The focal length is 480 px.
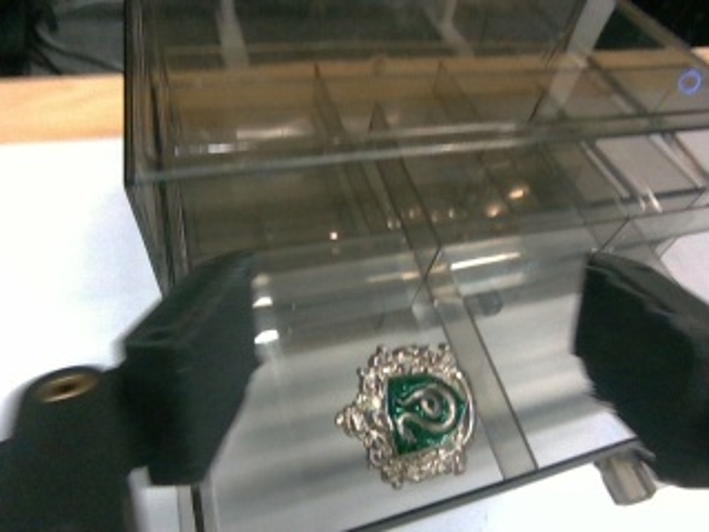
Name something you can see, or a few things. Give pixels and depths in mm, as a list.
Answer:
- green snake crest (410, 411): 120 mm

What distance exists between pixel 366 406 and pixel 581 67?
0.781ft

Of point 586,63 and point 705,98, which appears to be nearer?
point 705,98

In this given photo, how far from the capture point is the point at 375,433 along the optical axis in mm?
116

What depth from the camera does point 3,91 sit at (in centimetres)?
32.5

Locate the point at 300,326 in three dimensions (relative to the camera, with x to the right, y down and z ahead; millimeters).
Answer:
(-25, 28, 221)

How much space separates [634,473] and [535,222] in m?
0.099

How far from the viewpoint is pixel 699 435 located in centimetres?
6.6

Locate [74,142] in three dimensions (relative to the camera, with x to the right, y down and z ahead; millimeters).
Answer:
(-160, -70, 279)

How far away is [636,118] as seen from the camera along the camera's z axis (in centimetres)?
17.0

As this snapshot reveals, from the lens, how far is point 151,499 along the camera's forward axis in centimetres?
17.4

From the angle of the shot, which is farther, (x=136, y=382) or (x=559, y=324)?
(x=559, y=324)

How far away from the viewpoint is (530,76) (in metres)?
0.280

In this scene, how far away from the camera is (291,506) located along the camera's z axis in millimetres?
177

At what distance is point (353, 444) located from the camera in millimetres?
192

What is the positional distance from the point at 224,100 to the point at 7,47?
51.11 inches

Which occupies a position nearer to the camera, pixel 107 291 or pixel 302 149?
pixel 302 149

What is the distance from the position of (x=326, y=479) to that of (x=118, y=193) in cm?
18.2
